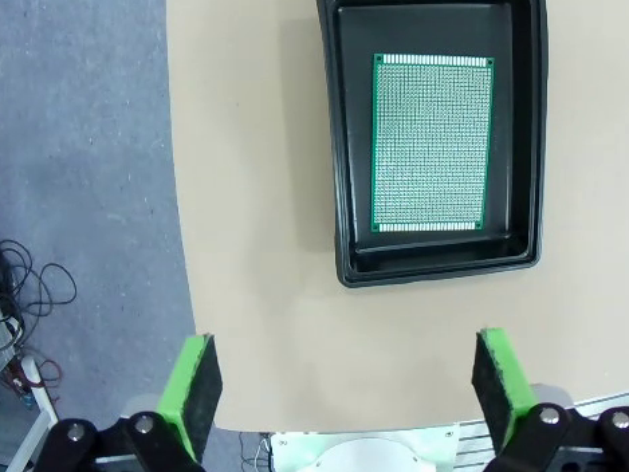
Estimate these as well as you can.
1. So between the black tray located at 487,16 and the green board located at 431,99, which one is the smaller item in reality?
green board
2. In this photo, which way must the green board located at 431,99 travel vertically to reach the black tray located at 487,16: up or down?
up
